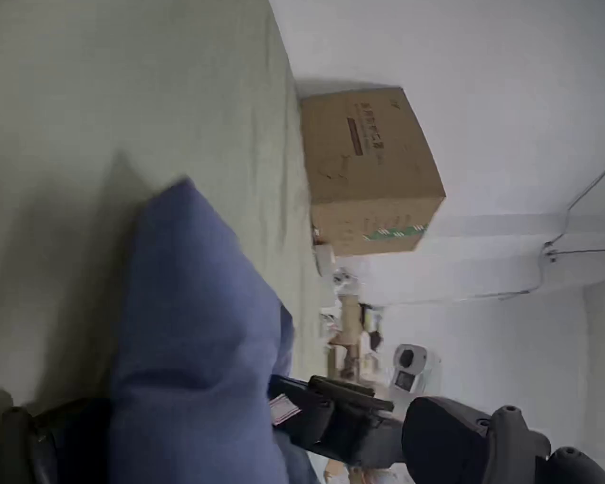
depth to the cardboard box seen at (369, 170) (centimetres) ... 97.0
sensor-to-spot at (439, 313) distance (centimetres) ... 326.7
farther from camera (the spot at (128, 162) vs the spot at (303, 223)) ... spot at (303, 223)
